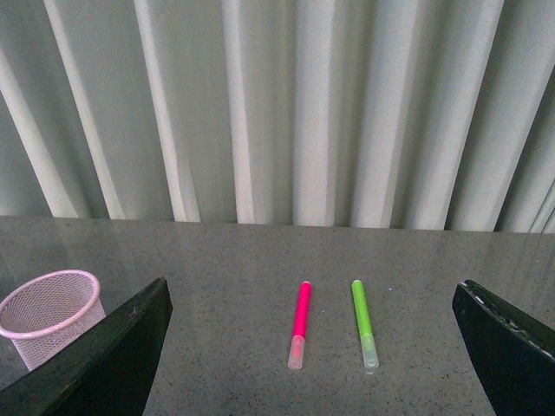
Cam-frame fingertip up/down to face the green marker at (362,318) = Down
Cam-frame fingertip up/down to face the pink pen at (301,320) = Down
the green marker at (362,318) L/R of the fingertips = Right
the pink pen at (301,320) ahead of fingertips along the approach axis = 22.9cm
